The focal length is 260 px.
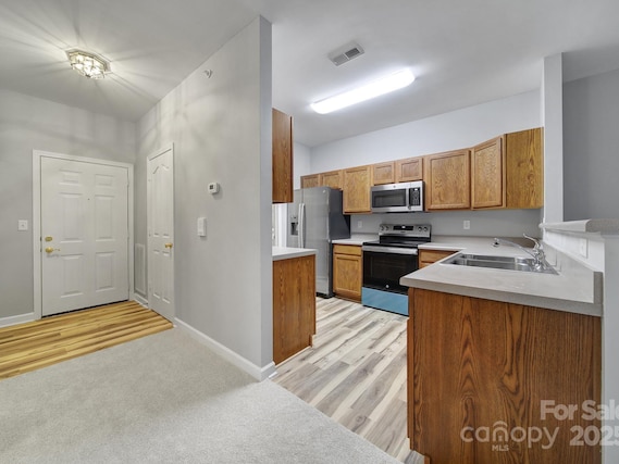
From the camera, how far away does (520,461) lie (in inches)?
39.7

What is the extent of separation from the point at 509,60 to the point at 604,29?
1.95 ft

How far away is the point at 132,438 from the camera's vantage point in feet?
4.57

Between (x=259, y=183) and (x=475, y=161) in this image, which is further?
(x=475, y=161)

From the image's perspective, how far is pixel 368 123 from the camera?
4021 mm

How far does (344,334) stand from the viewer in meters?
2.78

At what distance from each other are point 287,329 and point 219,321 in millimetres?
638

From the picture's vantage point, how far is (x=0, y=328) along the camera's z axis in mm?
2798

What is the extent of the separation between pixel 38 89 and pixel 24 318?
106 inches

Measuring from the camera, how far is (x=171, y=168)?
2964mm

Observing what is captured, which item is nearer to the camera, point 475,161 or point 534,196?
point 534,196

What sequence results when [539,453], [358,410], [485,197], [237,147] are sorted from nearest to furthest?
[539,453], [358,410], [237,147], [485,197]

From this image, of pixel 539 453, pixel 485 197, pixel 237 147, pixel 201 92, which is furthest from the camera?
pixel 485 197

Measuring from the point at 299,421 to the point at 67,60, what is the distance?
3667 mm

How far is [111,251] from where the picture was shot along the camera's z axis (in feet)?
12.0

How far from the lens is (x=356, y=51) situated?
7.68ft

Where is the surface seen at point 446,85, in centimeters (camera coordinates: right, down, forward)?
(155, -166, 294)

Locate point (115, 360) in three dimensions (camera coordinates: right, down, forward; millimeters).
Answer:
(-1670, 1107, 2176)

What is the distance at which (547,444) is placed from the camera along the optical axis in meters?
0.97

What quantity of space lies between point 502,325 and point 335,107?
304cm

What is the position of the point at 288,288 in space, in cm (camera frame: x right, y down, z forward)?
(-19, 50, 227)

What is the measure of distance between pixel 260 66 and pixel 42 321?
12.6 feet
